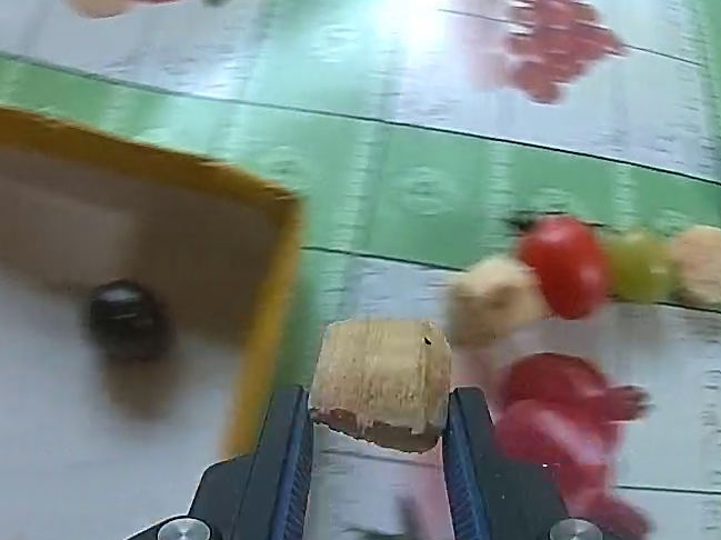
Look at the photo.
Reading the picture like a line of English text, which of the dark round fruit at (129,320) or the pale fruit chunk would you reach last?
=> the pale fruit chunk
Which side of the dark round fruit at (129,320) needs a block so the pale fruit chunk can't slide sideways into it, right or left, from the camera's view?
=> right
